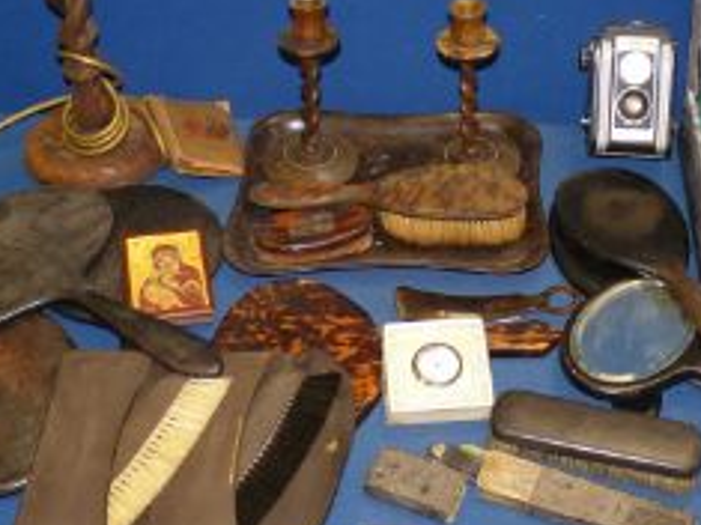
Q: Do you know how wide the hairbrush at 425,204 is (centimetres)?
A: The width across the hairbrush at 425,204 works out to 7.7 cm.
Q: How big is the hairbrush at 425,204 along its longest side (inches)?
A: The physical length of the hairbrush at 425,204 comes to roughly 10.4 in.
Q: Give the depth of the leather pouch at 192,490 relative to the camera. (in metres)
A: Along the camera's viewing axis, the leather pouch at 192,490 is 1.455 m out.
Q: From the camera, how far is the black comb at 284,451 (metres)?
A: The range from the camera to the black comb at 284,451 is 1.490 m.
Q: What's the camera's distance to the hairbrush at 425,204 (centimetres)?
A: The estimated depth of the hairbrush at 425,204 from the camera is 168.4 cm.
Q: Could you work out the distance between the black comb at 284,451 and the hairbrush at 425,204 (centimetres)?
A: Straight-line distance, the black comb at 284,451 to the hairbrush at 425,204: 30.0 cm.
